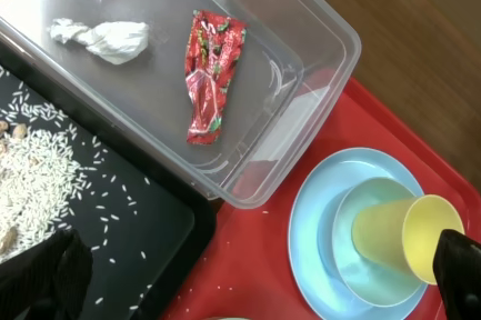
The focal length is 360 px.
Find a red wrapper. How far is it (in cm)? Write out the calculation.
Position in the image: (216, 40)
Opposite edges: (194, 142), (221, 15)
Size in the image = √((221 − 194)² + (142 − 15)²) = 130 px
Actual size ≈ 13.2 cm
Distance from the camera = focal length × actual size ÷ size in the image = 360 × 13.2 ÷ 130 = 36.6 cm
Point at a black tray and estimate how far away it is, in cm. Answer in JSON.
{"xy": [169, 231], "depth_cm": 31.9}
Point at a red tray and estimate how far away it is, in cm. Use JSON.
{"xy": [241, 286], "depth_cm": 33.3}
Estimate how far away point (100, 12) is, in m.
0.336
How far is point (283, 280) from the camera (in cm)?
34.9
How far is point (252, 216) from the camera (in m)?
0.351
